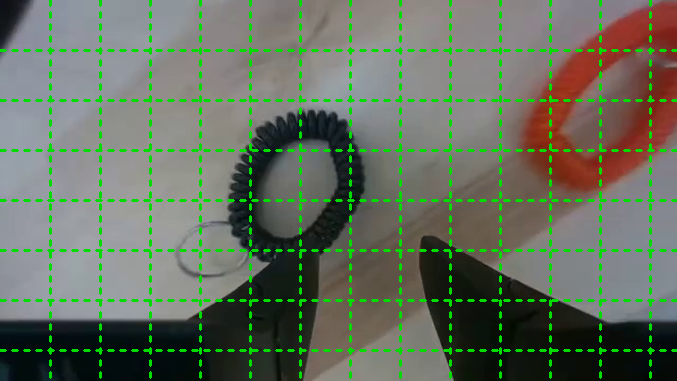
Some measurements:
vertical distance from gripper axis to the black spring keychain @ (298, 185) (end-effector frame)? Up 0.7 in.
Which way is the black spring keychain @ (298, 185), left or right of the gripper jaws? Left.
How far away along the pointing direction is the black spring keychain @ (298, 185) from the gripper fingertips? 0.7 in.
